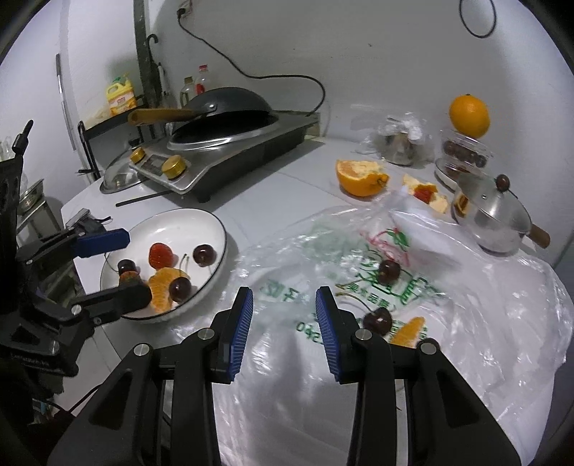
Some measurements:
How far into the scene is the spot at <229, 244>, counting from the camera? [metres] 0.293 metres.
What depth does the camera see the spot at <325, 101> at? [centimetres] 55.4 centimetres.
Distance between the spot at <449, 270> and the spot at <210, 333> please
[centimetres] 22.6 centimetres.
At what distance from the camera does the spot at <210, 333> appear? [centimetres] 7.7 centimetres.
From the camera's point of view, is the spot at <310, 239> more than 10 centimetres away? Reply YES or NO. YES.
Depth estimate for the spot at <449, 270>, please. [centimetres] 18.1 centimetres.
